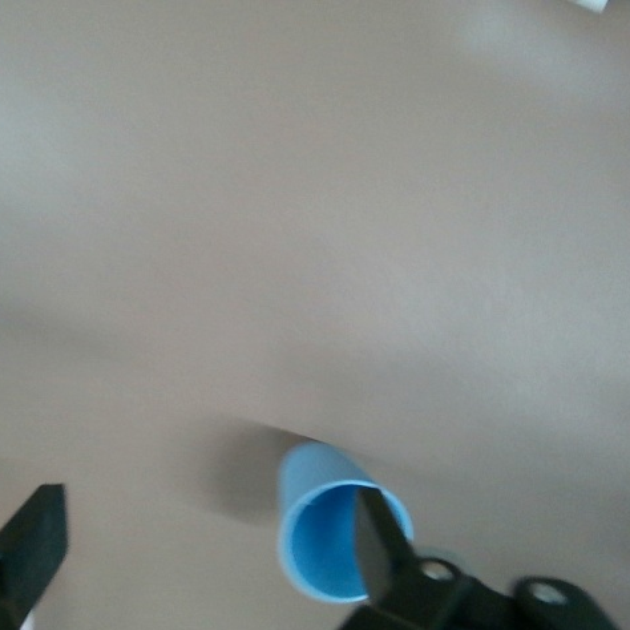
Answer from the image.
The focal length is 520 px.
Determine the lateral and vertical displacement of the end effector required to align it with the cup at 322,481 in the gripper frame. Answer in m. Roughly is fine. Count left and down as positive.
-0.06, 0.05
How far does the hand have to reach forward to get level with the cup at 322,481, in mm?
144
